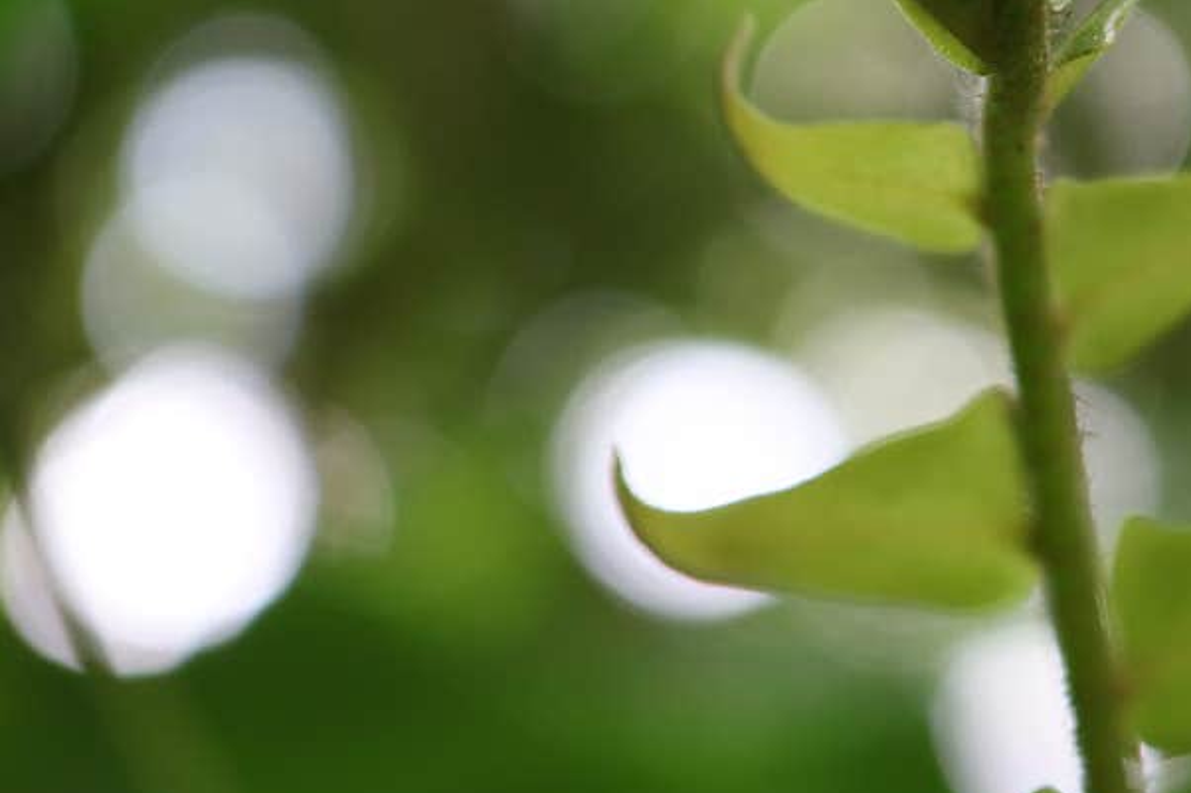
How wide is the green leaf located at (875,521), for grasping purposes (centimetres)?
about 0.6 cm

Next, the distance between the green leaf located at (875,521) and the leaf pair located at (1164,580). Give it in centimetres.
about 1.2 cm

